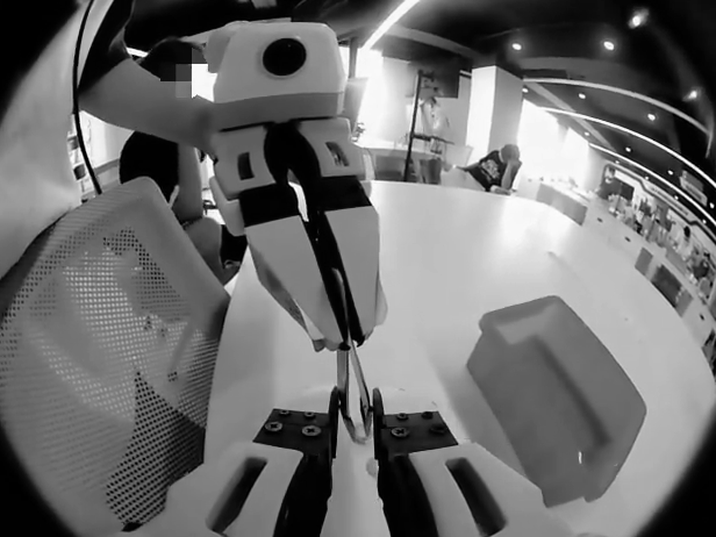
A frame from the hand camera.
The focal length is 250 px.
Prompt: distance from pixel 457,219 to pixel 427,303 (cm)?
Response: 31.6cm

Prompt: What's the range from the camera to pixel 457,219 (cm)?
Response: 49.3cm

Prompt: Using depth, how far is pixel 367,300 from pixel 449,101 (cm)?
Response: 448.7cm

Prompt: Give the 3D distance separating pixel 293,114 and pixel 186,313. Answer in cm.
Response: 19.0cm

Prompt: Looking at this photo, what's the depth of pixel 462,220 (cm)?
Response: 49.1cm

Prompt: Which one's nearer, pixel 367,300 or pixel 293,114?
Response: pixel 367,300

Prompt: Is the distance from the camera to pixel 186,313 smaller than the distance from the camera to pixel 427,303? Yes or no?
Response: yes

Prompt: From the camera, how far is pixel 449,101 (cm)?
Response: 322.4cm

